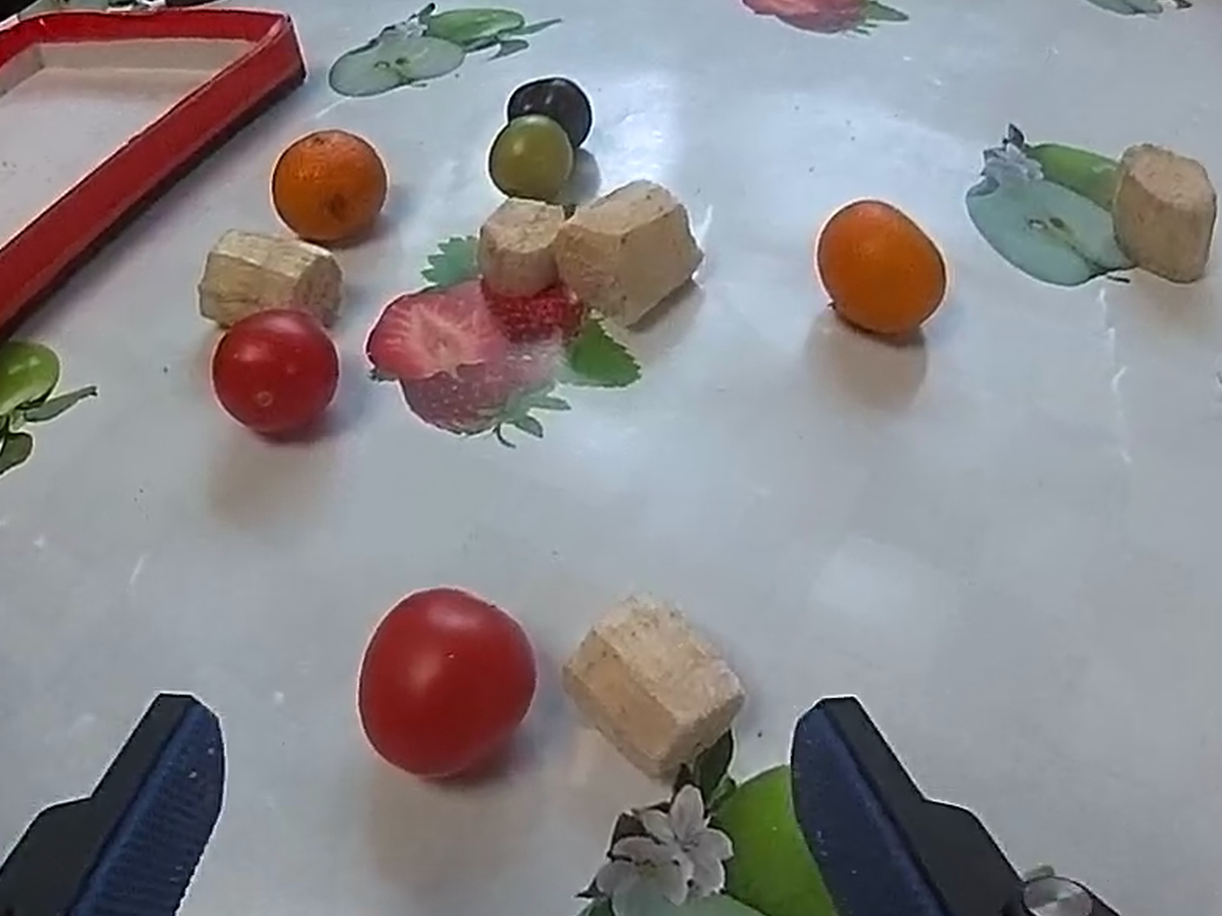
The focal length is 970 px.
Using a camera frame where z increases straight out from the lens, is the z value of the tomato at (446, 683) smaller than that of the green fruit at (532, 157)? Yes.
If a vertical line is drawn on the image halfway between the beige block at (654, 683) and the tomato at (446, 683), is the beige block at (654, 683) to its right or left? Right.
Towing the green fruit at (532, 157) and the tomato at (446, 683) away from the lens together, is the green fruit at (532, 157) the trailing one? No.
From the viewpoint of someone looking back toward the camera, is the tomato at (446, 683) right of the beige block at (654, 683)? Yes.
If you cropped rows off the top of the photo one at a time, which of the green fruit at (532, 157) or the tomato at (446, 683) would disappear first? The green fruit.
